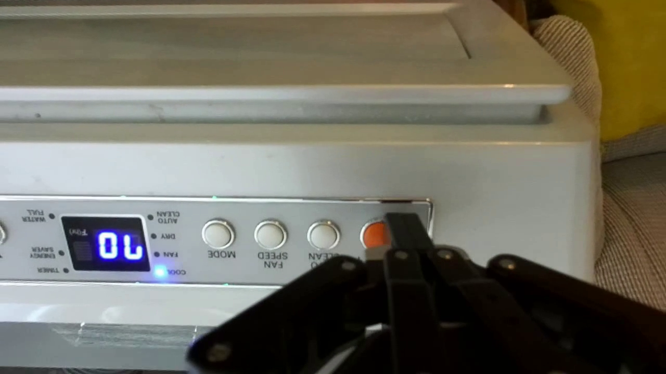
**Give me the width of the display, please. Answer in centimeters.**
4.0 cm.

**Distance of the blue light from the lens? Answer in centimeters.**
19.4 cm.

